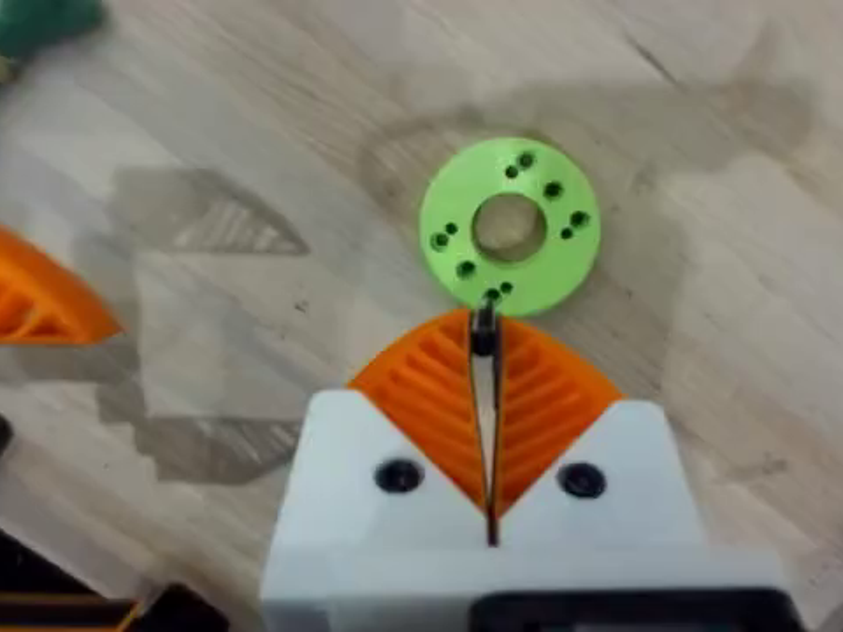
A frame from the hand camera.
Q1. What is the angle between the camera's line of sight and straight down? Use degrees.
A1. 18°

